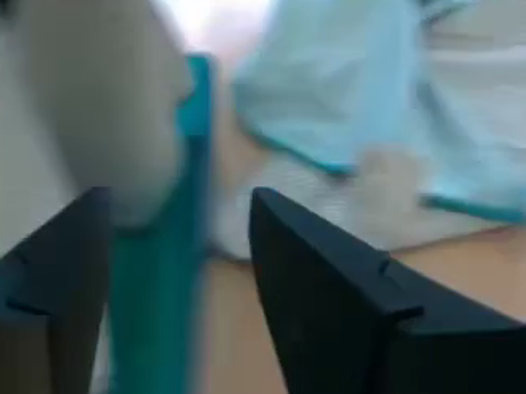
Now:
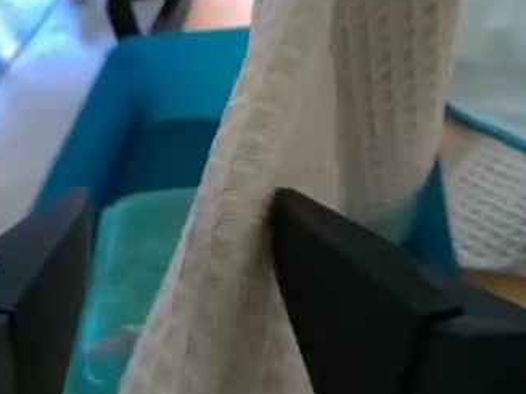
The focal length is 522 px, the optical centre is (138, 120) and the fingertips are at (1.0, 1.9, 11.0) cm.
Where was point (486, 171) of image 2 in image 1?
[275, 179]
